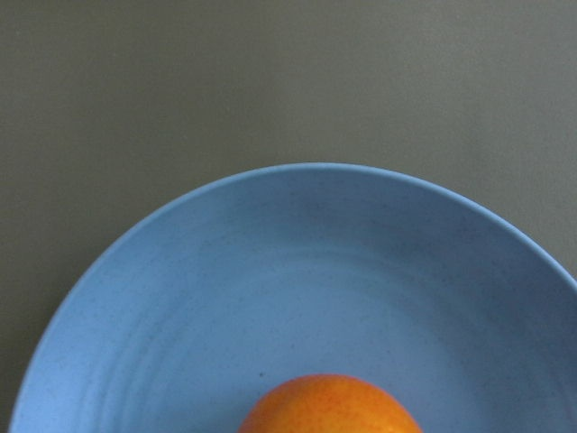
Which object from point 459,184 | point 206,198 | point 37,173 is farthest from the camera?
point 37,173

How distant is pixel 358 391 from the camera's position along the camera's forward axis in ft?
0.48

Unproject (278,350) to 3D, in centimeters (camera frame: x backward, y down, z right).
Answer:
(-17.2, 5.6, -0.5)

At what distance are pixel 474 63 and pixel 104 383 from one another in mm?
211

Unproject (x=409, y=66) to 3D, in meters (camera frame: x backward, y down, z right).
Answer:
(-0.194, -0.069, 0.056)

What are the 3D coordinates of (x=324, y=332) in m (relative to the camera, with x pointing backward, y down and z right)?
(-0.172, 0.048, 0.014)

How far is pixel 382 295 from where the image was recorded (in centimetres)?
17.1

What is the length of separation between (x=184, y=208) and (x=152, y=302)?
0.137 ft

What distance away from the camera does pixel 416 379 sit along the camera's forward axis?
16.5 cm

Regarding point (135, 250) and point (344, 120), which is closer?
point (135, 250)

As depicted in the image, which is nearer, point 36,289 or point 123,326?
point 123,326

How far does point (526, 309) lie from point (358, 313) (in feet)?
0.20

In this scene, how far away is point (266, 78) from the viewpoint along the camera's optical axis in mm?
200

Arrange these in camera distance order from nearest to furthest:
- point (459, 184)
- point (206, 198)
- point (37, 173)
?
point (206, 198) < point (459, 184) < point (37, 173)

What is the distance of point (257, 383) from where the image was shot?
6.73 inches

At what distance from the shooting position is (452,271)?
16.3 cm

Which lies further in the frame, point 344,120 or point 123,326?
point 344,120

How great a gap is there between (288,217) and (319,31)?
97 mm

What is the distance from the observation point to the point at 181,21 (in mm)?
210

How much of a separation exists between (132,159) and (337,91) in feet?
0.34

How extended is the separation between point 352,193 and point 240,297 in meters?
0.06

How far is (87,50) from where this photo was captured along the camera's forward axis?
0.21 metres

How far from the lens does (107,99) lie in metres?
0.21
